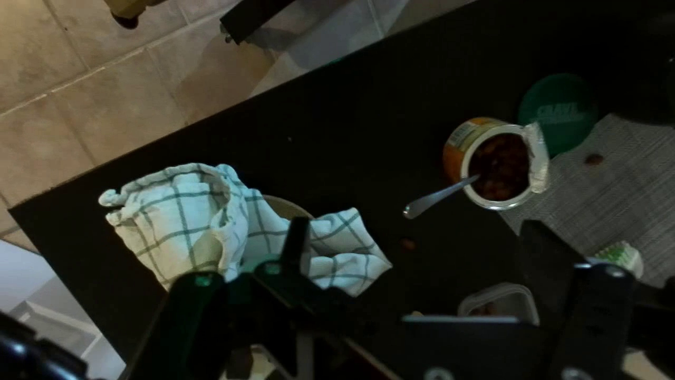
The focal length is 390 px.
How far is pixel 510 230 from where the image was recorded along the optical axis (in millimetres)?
462

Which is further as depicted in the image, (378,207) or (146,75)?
(146,75)

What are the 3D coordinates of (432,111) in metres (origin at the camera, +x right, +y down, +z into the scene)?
(0.100, -0.086, 0.414)

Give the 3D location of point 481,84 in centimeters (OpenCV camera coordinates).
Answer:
(14.9, -11.3, 40.7)

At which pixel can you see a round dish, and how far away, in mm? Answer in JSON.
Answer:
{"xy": [285, 206], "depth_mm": 432}

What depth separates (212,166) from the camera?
399mm

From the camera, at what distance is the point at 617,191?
45.3 centimetres

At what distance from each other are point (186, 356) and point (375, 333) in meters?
0.04

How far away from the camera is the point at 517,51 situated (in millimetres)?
398

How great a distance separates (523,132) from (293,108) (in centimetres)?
22.8

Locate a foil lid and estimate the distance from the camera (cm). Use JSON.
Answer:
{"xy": [537, 159], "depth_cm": 36.7}

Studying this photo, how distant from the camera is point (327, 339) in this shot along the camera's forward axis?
0.09m

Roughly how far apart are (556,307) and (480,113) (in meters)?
0.32

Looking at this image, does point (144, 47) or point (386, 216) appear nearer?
point (386, 216)

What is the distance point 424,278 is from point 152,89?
978 mm

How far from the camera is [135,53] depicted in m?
1.07

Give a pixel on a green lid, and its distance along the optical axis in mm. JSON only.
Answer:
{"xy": [559, 113], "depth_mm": 417}

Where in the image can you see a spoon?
(437, 199)

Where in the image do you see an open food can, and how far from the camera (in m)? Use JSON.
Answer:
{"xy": [459, 151], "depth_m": 0.385}

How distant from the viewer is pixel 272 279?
0.11 meters

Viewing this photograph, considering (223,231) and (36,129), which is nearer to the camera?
(223,231)

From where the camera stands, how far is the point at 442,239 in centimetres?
46.1
